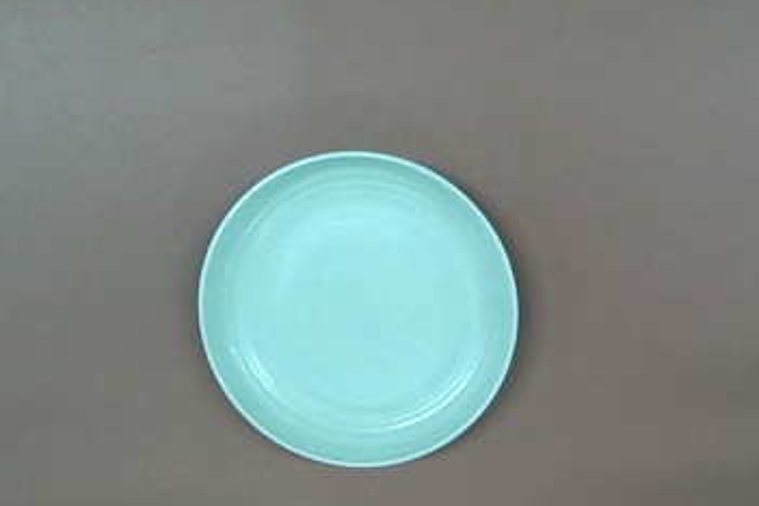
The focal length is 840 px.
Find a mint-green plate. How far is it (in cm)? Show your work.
Location: (357, 308)
Opposite edges: (200, 309), (517, 309)
Apparent size = 517 − 200 = 317 px
True size ≈ 19.8 cm
Depth = focal length × true size / apparent size = 840 × 19.8 / 317 = 52.5 cm
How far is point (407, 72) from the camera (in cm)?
51.3
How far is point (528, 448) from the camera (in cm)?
57.0
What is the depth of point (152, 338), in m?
0.550
